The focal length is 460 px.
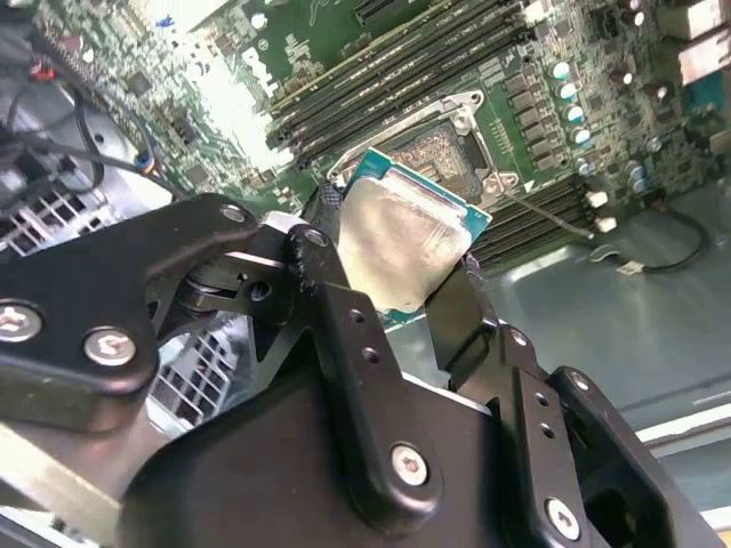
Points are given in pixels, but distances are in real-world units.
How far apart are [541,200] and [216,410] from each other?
270 millimetres

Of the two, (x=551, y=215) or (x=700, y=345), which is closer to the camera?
(x=700, y=345)

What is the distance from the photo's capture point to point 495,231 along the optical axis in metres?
0.30

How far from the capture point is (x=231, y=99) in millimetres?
259

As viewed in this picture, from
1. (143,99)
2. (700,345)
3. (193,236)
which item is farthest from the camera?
(143,99)

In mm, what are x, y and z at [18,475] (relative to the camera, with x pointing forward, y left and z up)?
(55, 42, -25)

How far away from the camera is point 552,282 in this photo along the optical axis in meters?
0.29

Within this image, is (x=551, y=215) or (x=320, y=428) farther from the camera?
(x=551, y=215)

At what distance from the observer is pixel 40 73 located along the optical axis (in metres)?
0.24

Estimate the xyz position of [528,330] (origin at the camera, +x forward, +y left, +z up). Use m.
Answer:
(0.272, -0.099, -0.035)

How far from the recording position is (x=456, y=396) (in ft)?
0.30

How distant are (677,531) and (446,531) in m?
0.05

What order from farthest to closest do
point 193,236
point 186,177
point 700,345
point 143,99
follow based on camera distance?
point 186,177
point 143,99
point 700,345
point 193,236

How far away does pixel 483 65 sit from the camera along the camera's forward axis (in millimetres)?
246

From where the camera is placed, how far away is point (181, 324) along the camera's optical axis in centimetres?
9.5

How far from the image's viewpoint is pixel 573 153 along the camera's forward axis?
0.27 metres

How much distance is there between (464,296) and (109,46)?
0.786 ft

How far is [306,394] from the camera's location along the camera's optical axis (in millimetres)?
73

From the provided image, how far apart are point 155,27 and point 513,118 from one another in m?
0.20

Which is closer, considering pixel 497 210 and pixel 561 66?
pixel 561 66

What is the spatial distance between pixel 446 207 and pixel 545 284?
7.32 inches

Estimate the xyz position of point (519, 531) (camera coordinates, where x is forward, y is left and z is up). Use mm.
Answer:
(65, -23, -38)

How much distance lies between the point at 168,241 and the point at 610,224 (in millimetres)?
270
